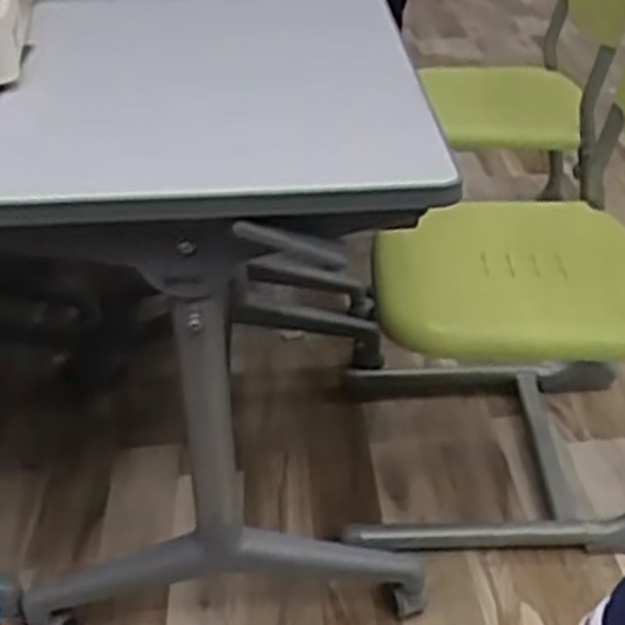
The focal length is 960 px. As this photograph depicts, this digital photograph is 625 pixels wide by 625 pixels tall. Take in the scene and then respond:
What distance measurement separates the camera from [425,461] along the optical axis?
137.0 cm

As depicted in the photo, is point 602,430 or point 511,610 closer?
point 511,610

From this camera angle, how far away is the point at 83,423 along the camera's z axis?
151.9cm

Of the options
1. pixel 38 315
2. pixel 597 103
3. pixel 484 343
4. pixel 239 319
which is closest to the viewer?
pixel 484 343

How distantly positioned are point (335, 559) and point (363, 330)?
0.466 m

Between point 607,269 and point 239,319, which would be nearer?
point 607,269

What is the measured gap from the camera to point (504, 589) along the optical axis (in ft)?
3.875

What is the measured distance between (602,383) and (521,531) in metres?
0.340

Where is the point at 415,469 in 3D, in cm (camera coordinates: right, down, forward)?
(14.7, 22.5, 136.6)

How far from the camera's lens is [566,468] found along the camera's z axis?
1.339m

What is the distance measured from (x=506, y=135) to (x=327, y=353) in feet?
1.507

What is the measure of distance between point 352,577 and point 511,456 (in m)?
0.355

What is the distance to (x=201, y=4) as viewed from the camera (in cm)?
116.5

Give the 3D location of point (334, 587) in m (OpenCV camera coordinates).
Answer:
(0.026, 0.336, 1.166)

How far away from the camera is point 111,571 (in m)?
1.077

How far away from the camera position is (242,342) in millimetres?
1530

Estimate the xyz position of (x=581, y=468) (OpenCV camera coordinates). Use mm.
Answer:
(379, 220, 1335)

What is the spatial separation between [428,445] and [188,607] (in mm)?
423

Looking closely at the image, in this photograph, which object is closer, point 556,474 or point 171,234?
point 171,234

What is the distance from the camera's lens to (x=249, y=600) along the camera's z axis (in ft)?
3.846

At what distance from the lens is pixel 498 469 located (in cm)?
135.8

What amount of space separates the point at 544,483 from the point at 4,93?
0.865 meters

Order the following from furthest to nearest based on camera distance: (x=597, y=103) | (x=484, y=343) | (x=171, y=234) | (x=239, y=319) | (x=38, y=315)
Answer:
(x=38, y=315) → (x=239, y=319) → (x=597, y=103) → (x=484, y=343) → (x=171, y=234)
